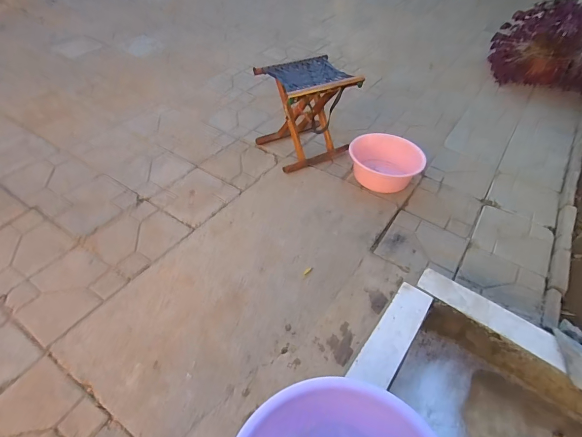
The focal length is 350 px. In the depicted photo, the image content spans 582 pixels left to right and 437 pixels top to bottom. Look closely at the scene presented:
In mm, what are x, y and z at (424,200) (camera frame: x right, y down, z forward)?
(501, -70, 1310)

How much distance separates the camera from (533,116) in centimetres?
185.2

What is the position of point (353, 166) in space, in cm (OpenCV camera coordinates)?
(24.8, -20.6, 139.5)

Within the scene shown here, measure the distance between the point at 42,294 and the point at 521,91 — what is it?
8.178ft

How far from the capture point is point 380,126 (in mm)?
1638

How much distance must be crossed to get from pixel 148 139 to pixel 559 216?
1659 millimetres

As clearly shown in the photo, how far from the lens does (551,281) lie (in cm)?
106.5

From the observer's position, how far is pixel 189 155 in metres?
1.43

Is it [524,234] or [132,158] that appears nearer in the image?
[524,234]

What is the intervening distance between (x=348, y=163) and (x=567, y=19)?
1.58m

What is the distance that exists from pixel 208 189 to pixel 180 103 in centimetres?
71.9

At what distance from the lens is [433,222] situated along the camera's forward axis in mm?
1232

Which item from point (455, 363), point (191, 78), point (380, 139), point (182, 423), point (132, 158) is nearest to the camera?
point (182, 423)

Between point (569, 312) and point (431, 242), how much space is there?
43.9 centimetres

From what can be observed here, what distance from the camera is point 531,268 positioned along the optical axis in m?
1.11

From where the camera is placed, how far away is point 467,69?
2.23 m

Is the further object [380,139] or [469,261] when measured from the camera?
[380,139]

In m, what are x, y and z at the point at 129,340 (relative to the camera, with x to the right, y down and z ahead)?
(-0.392, 0.295, 0.850)

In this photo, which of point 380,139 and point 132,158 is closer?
point 380,139

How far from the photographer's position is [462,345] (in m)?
0.90

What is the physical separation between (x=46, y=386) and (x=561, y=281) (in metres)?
1.40

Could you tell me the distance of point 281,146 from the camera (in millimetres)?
1480

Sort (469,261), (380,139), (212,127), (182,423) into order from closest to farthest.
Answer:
(182,423), (469,261), (380,139), (212,127)
